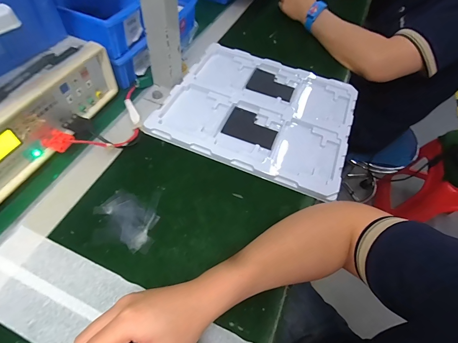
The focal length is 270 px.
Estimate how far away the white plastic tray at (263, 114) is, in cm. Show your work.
Edge pixels: (148, 116), (339, 189)
Real size: about 36.7 cm
Apparent size = sqrt((339 - 148)^2 + (189 - 116)^2) = 204 px
Distance = focal length * real size / apparent size = 270 * 36.7 / 204 = 48.6 cm
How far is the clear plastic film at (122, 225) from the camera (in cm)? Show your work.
Edge pixels: (93, 213), (156, 213)
Real size: about 8.5 cm
Apparent size = 156 - 93 = 63 px
Distance = focal length * real size / apparent size = 270 * 8.5 / 63 = 36.4 cm
